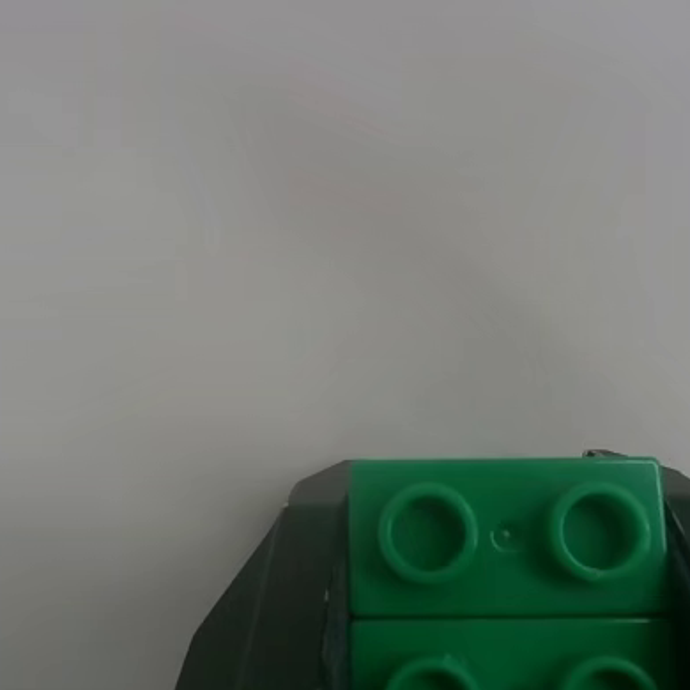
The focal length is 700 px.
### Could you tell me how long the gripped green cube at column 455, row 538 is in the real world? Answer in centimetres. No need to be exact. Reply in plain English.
The longest visible dimension of the gripped green cube at column 455, row 538 is 3 cm.

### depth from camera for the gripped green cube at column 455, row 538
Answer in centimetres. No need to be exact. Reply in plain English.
The z-distance from the camera to the gripped green cube at column 455, row 538 is 7 cm.

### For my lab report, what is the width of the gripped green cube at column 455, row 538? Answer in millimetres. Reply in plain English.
The physical width of the gripped green cube at column 455, row 538 comes out to 16 mm.

